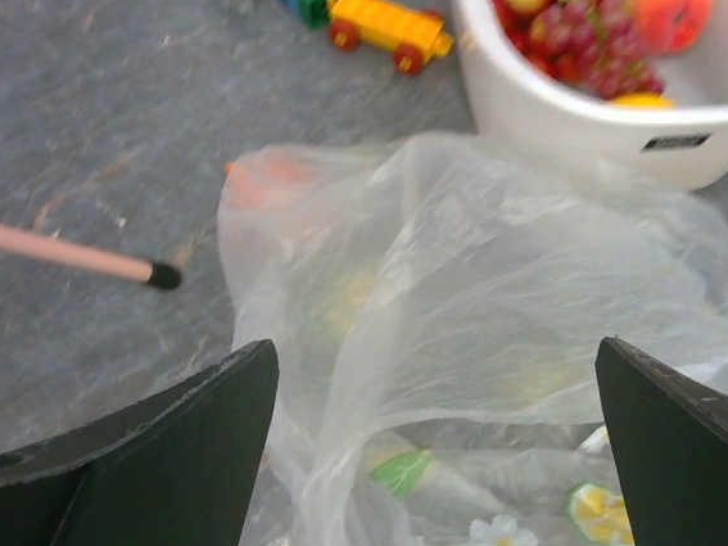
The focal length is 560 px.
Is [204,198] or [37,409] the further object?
[204,198]

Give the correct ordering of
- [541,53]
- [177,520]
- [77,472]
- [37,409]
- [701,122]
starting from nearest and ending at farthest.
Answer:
[77,472] < [177,520] < [701,122] < [37,409] < [541,53]

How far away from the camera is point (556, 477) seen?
1.187 feet

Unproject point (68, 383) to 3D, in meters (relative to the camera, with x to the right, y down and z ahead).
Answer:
(-0.199, 0.076, 0.408)

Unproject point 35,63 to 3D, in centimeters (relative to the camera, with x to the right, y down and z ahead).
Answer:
(-27.9, -18.0, 52.5)

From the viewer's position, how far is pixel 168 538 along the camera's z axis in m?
0.095

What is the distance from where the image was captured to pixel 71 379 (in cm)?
40.9

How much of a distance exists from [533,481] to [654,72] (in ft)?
1.162

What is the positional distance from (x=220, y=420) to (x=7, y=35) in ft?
1.839

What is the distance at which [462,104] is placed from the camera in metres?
0.495

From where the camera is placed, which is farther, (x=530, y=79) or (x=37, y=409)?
(x=37, y=409)

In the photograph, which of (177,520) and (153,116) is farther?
(153,116)

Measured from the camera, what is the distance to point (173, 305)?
1.402ft

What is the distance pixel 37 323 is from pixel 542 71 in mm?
434

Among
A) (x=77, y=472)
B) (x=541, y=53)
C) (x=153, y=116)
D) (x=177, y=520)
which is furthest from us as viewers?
(x=153, y=116)

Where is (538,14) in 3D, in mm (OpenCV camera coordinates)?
(140, -208, 435)

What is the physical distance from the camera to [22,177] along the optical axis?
0.477 m

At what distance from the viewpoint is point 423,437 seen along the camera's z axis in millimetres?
377

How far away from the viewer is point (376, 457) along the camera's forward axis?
0.347 m

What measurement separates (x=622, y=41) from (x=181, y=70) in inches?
14.72

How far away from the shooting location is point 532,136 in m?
0.370

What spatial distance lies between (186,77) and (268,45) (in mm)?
78

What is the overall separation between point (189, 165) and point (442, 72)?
0.236 m
